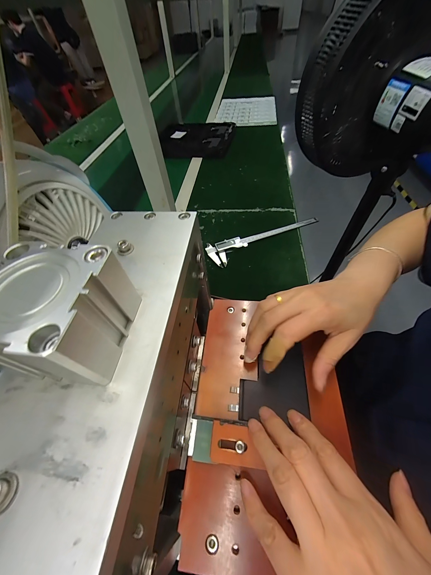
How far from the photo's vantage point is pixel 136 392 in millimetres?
100

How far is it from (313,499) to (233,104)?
146.8 cm

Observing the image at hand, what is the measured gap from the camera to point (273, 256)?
47.7cm

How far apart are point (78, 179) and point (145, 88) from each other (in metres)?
0.180

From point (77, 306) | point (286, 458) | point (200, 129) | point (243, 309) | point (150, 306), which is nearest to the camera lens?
point (77, 306)

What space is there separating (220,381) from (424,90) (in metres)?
0.531

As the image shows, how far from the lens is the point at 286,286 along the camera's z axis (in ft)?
1.405

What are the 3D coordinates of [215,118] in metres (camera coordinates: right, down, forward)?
(-0.001, -0.834, 1.071)

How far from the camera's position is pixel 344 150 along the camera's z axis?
1.583 feet

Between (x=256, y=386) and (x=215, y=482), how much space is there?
0.277 ft

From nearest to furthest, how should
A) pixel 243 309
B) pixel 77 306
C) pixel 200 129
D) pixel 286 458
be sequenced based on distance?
pixel 77 306
pixel 286 458
pixel 243 309
pixel 200 129

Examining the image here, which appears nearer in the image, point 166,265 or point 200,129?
point 166,265

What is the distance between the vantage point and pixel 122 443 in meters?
0.089

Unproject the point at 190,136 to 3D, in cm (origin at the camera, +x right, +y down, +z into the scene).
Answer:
(-10.0, -59.7, 86.0)

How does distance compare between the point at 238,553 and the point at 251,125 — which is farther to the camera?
the point at 251,125

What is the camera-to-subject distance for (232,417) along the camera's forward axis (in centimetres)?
20.4

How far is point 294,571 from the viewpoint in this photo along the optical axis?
4.61 inches

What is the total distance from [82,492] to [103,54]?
1.534 ft

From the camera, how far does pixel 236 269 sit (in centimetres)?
46.3

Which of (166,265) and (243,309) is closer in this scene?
(166,265)

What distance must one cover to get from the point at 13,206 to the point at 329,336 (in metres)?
0.330

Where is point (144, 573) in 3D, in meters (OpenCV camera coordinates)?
(-0.034, 0.138, 0.105)

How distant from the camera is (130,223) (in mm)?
179
